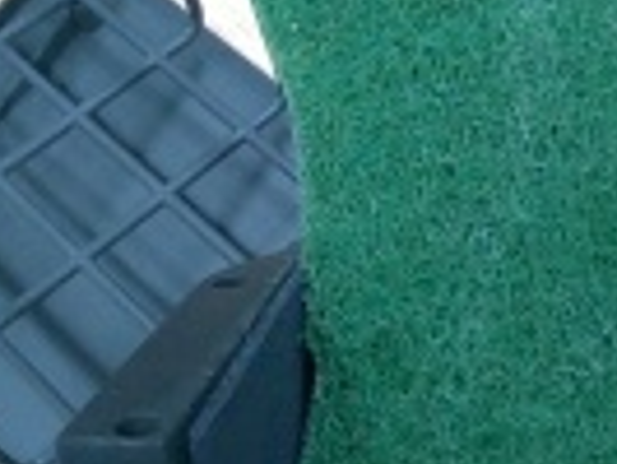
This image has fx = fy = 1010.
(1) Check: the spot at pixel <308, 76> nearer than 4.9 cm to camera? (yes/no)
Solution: No.
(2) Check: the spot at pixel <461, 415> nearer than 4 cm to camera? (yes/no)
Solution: No.
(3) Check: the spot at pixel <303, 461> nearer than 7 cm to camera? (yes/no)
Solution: No.
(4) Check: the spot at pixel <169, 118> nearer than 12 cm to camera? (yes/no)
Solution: No.
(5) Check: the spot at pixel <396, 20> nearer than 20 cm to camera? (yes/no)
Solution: Yes.
